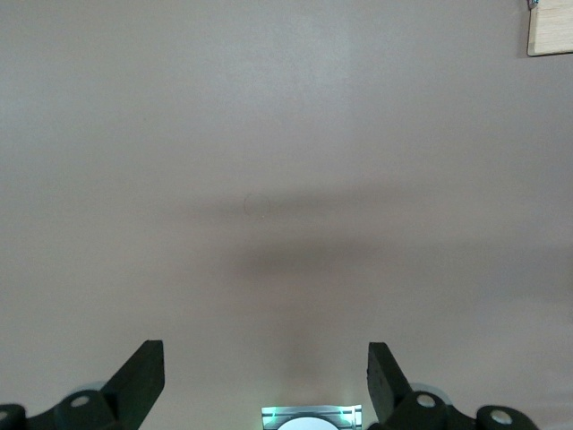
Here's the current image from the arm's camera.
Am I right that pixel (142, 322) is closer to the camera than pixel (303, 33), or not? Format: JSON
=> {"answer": false}
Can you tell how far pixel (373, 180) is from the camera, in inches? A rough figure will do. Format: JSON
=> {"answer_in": 22}
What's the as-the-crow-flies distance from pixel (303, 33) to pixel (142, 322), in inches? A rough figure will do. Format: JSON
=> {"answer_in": 22}
